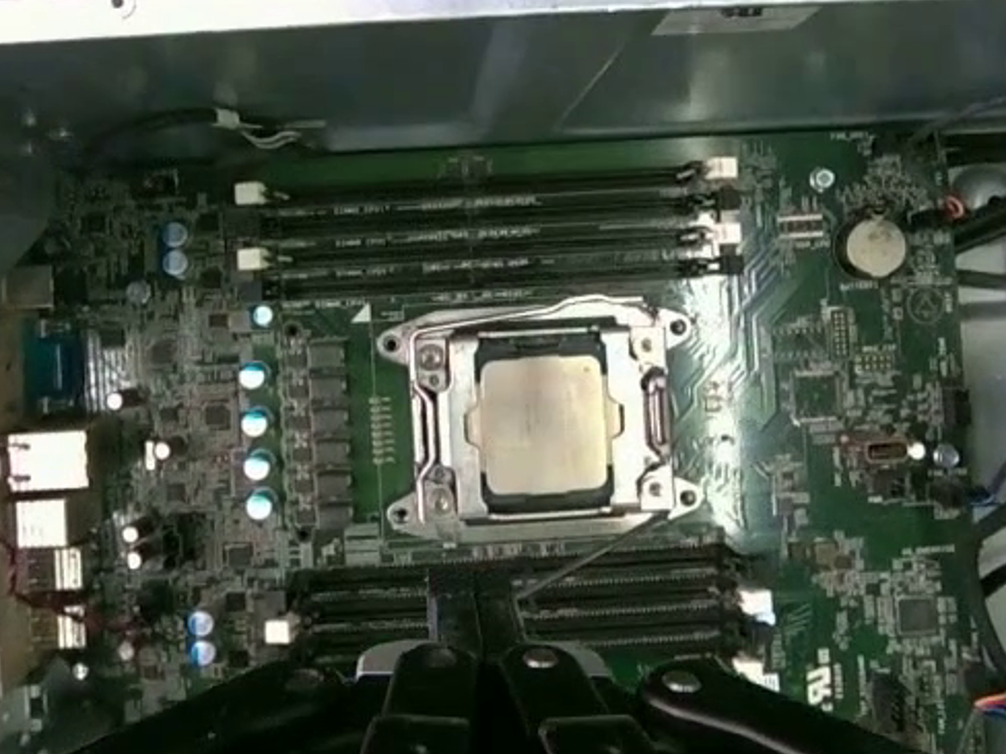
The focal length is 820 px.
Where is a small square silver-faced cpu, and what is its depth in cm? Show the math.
Location: (539, 400)
Edges: (416, 426), (671, 411)
Apparent size = √((671 − 416)² + (426 − 411)²) = 255 px
Actual size ≈ 8.2 cm
Depth = focal length × actual size ÷ apparent size = 820 × 8.2 ÷ 255 = 26.4 cm
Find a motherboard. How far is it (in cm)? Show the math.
Location: (347, 375)
Edges: (13, 459), (963, 441)
Apparent size = √((963 − 13)² + (459 − 441)²) = 950 px
Actual size ≈ 30.1 cm
Depth = focal length × actual size ÷ apparent size = 820 × 30.1 ÷ 950 = 26.0 cm
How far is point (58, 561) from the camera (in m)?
0.248
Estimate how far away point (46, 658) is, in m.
0.247
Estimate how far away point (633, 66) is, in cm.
19.4
